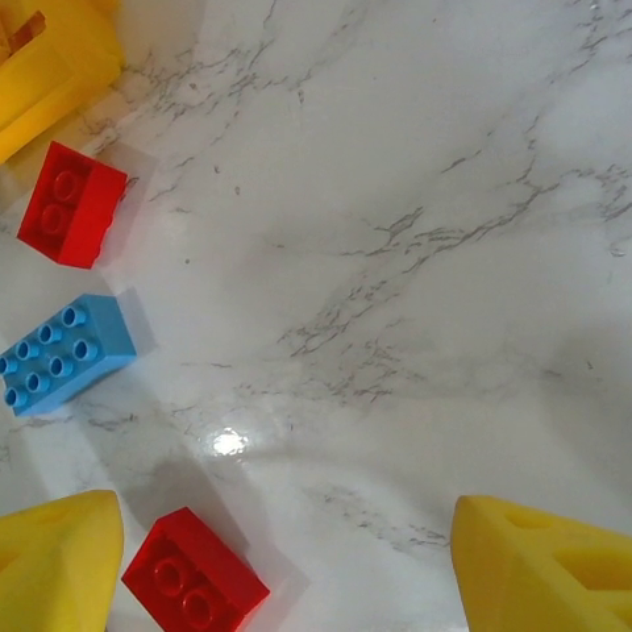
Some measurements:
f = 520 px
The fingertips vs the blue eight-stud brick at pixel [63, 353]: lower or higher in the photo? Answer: Lower
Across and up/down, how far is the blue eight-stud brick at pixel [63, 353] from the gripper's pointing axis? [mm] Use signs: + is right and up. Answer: (-98, -36)
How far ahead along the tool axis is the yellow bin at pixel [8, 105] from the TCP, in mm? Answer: 172
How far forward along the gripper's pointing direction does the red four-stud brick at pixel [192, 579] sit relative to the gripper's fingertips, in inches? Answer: 2.5
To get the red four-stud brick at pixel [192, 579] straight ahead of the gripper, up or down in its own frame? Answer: down
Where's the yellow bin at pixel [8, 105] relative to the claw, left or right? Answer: left
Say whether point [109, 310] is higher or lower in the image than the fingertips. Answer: Higher
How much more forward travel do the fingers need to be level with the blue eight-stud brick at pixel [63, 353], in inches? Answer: 5.1
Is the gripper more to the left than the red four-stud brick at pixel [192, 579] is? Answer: No
